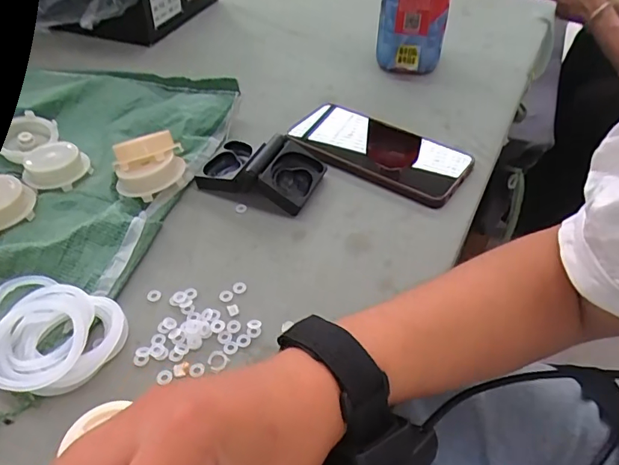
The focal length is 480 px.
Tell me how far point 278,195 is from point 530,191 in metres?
0.733

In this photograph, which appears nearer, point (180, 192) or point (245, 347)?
point (245, 347)

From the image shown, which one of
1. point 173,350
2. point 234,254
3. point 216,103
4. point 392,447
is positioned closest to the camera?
point 392,447

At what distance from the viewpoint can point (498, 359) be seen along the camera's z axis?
0.278m

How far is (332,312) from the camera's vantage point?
12.85 inches

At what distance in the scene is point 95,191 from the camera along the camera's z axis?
15.73 inches

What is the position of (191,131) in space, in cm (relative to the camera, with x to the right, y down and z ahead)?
(-11.1, -9.5, 44.8)

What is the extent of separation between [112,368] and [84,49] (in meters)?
0.470

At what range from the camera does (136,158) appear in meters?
0.389

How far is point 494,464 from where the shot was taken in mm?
333

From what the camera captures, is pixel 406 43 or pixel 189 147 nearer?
pixel 189 147

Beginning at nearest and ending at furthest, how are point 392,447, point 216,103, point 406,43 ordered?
point 392,447
point 216,103
point 406,43

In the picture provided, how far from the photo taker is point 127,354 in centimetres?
30.0

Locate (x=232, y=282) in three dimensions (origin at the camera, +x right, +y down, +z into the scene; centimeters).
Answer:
(-5.5, 3.6, 34.1)

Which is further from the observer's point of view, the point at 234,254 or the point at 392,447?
the point at 234,254

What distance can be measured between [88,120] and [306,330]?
362 millimetres

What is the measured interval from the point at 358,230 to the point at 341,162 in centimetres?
7.9

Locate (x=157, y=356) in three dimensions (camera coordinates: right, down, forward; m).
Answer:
(-0.094, 0.077, 0.297)

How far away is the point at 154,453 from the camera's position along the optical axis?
151mm

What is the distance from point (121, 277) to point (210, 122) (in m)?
0.188

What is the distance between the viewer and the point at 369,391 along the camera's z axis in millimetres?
216

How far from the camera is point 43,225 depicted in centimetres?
37.9

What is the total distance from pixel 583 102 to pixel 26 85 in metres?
0.832
